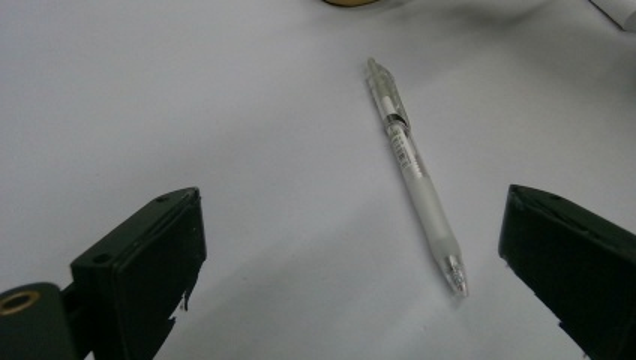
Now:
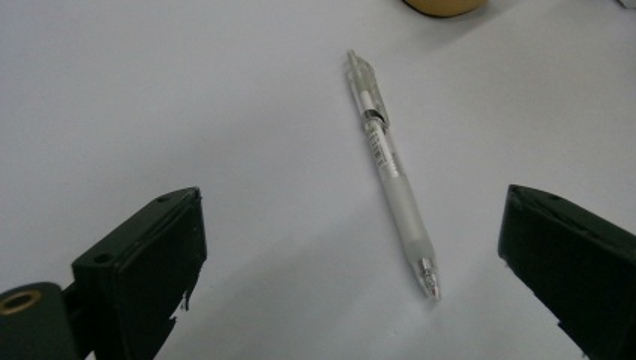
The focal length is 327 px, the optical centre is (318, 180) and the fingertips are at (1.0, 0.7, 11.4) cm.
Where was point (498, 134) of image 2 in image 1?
[513, 140]
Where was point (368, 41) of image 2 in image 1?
[385, 49]
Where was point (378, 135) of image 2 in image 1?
[402, 138]
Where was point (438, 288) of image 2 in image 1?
[466, 285]
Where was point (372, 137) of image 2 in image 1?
[396, 140]
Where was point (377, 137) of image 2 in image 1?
[400, 140]
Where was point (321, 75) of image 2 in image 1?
[343, 81]
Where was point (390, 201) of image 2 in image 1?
[414, 201]
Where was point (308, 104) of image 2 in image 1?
[331, 107]
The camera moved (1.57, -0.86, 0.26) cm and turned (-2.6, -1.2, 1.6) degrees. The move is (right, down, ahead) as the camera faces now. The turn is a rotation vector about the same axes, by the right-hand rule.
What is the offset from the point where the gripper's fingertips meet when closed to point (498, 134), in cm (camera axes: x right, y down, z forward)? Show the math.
Match in image 1: (513, 140)
Lens distortion: small
With the camera's turn undone = (513, 140) rotated by (2.6, 1.2, -1.6) degrees = (522, 119)
Shift in x = 522 - 498 = 24 px
Pixels from centre = 522 - 318 = 204 px
Depth = (focal length * move right - pixels from centre * move ahead) / shift = (327 * 1.57 - 204 * 0.26) / 24 = (513.39 - 53.04) / 24 = 460.35 / 24 = 19.2 cm
Right of the camera = (x - centre x) * depth / focal length = (498 - 318) * 19.2 / 327 = 10.6 cm
Down from the camera = (y - centre y) * depth / focal length = (134 - 180) * 19.2 / 327 = -2.7 cm
From the fingertips = (right, down, depth) - fingertips = (10.6, -2.7, 19.2) - (1.0, 0.7, 11.4) = (9.6, -3.4, 7.8) cm
Between the fingers? no
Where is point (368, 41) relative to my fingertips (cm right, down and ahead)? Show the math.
Match in image 1: (385, 49)
Lens distortion: small
With the camera's turn undone = (385, 49) rotated by (2.6, 1.2, -1.6) degrees = (390, 29)
Shift in x = 390 - 368 = 22 px
Pixels from centre = 390 - 318 = 72 px
Depth = (focal length * move right - pixels from centre * move ahead) / shift = (327 * 1.57 - 72 * 0.26) / 22 = (513.39 - 18.72) / 22 = 494.67 / 22 = 22.5 cm
Right of the camera = (x - centre x) * depth / focal length = (368 - 318) * 22.5 / 327 = 3.4 cm
Down from the camera = (y - centre y) * depth / focal length = (41 - 180) * 22.5 / 327 = -9.6 cm
From the fingertips = (right, down, depth) - fingertips = (3.4, -9.6, 22.5) - (1.0, 0.7, 11.4) = (2.4, -10.3, 11.1) cm
Between the fingers? no
